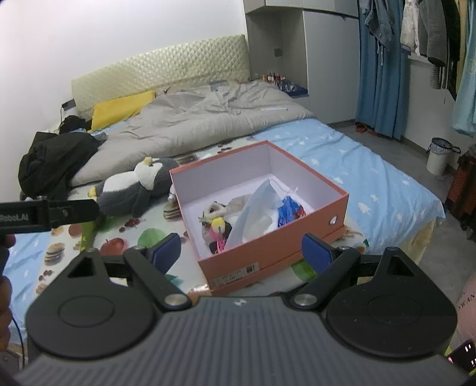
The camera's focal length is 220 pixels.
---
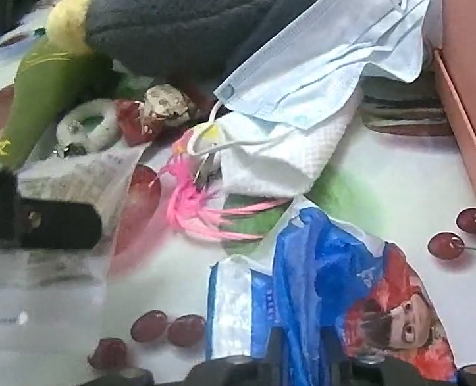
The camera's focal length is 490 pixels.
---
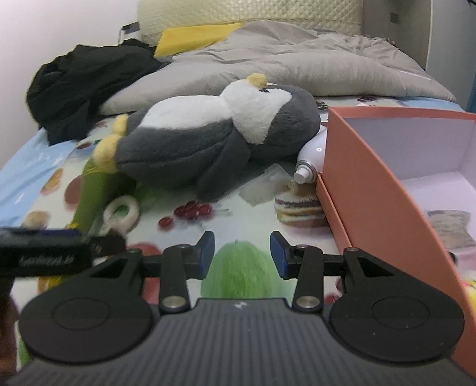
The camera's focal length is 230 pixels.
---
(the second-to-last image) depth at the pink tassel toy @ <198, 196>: 0.3 m.
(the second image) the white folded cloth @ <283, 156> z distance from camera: 0.3 m.
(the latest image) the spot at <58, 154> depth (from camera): 0.4 m.
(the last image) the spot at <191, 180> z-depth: 0.3 m.
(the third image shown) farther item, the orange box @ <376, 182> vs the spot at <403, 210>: The orange box @ <376, 182>.
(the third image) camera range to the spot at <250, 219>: 0.3 m.
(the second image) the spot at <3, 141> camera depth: 0.3 m.
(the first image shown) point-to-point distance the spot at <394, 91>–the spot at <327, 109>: 0.8 m.
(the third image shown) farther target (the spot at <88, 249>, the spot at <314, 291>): The spot at <88, 249>.
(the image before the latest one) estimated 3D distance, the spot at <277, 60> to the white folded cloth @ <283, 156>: 0.1 m.
